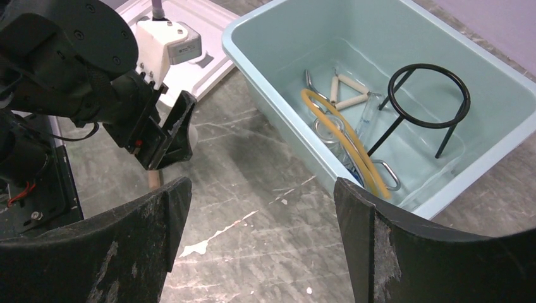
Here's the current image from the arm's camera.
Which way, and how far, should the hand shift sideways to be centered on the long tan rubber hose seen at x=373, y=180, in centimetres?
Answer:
From here, 12.2 centimetres to the right.
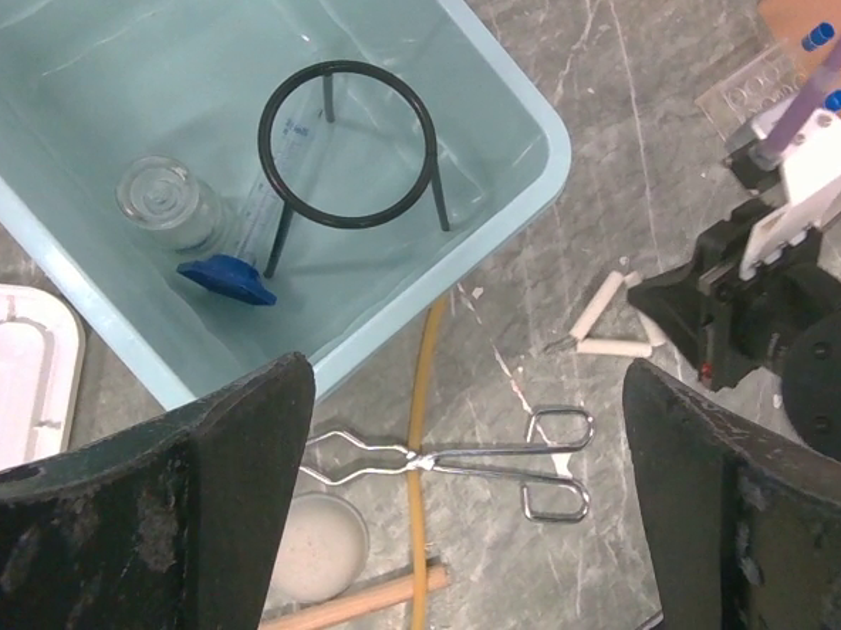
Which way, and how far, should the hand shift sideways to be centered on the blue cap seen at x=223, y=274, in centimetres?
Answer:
From here, 14.4 centimetres to the left.
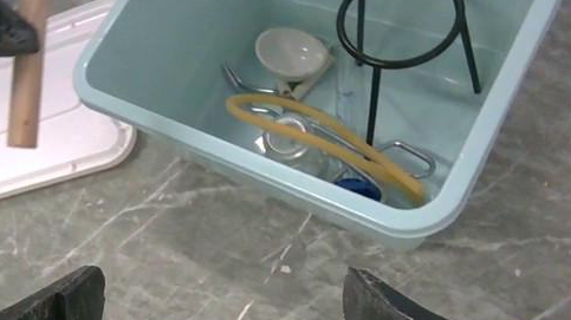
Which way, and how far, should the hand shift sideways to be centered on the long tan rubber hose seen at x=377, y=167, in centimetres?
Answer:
From here, 10.4 centimetres to the right.
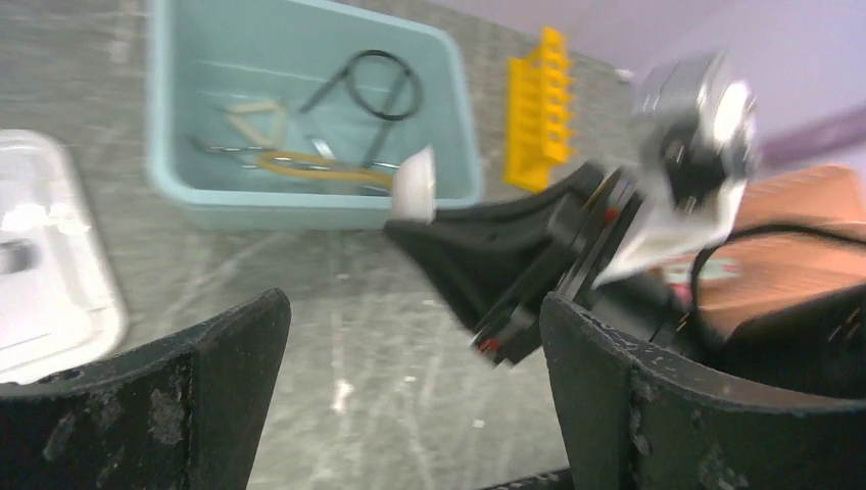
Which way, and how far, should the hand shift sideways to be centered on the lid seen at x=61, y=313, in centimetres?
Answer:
From here, 31.7 centimetres to the left.
